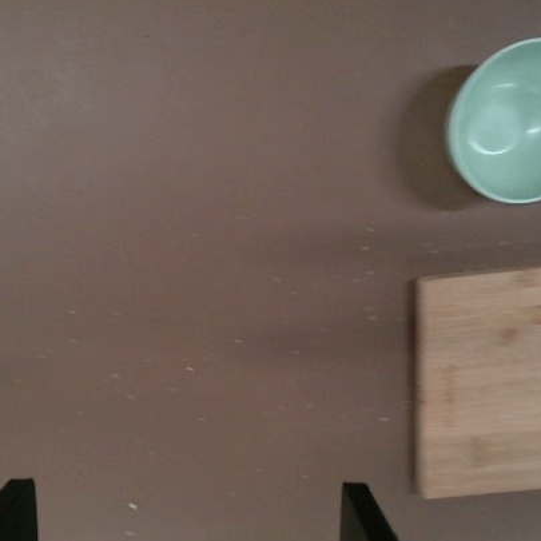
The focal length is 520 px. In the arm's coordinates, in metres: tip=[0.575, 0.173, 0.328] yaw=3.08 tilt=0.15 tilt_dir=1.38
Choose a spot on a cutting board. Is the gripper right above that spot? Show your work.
Cutting board: pixel (534, 357)
Going straight down, the gripper lands at: (219, 277)
Error right in the picture ≈ 0.298 m
Error up in the picture ≈ -0.078 m
Picture right, in the arm's axes = (cos(yaw), sin(yaw)) = (cos(3.08), sin(3.08)) = (-0.998, 0.062)
Picture up, in the arm's axes = (-sin(yaw), cos(yaw)) = (-0.062, -0.998)
Move = error right × picture right + error up × picture up = 0.298 × (-0.998, 0.062) + (-0.078) × (-0.062, -0.998) = (-0.293, 0.096) m
Goal = tip + move = (0.575, 0.173) + (-0.293, 0.096) = (0.282, 0.269) m
Length of the move = √((-0.293)² + 0.096²) = 0.308 m
Lined up (within 0.02 m)? 0.308 ≥ 0.02, so no
